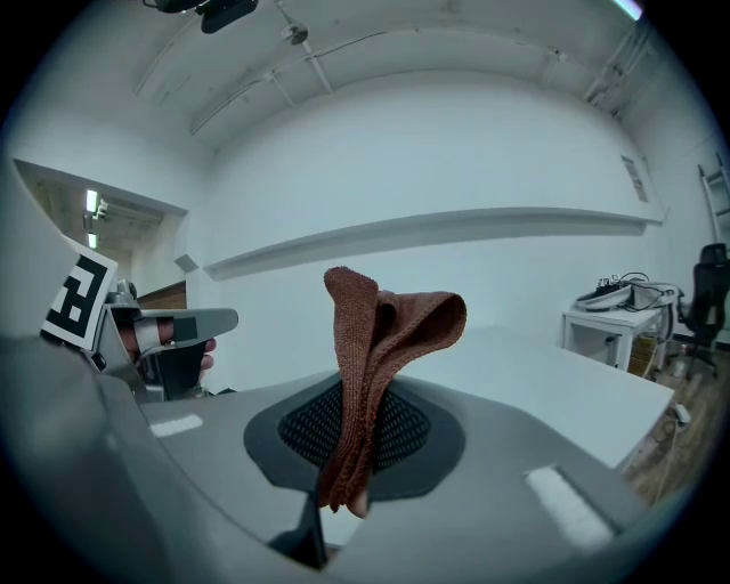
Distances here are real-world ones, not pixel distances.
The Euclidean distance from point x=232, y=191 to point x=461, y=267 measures 203.8cm.
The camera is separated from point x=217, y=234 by 129.5cm.
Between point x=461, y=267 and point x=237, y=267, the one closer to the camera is point x=461, y=267.
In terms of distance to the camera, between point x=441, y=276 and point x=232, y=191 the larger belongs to point x=232, y=191.
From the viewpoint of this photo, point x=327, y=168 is 103.2cm away.
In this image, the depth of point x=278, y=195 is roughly 112.2cm.
